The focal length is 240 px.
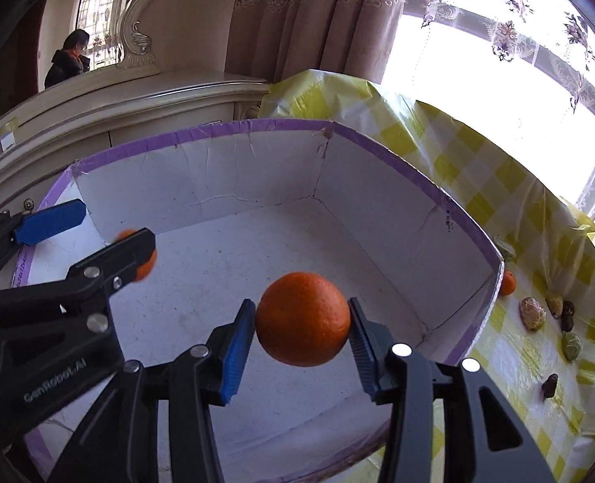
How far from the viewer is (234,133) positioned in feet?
0.76

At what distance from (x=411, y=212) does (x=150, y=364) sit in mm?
283

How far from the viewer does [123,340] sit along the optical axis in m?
0.16

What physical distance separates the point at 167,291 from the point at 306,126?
235 mm

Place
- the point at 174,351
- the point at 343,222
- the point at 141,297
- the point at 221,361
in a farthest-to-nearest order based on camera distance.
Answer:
the point at 343,222 → the point at 141,297 → the point at 174,351 → the point at 221,361

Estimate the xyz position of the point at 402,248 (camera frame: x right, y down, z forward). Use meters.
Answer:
(0.112, 0.007, 0.240)

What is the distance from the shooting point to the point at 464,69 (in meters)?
0.35

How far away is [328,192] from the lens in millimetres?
319

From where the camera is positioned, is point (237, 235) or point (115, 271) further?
point (237, 235)

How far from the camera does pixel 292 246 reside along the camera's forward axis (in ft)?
0.91

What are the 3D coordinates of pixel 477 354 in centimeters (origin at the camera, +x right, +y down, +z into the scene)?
(21.3, 13.3, 20.2)

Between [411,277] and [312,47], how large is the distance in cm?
49.0

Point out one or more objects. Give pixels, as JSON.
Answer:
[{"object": "yellow checked tablecloth", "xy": [518, 208]}, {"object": "small tangerine", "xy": [508, 283]}]

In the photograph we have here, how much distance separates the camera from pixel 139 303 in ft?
0.63

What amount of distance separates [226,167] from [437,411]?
1.104 feet

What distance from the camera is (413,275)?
0.759 feet

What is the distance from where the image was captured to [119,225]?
0.710 ft

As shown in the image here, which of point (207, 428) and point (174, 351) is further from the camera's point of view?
point (174, 351)
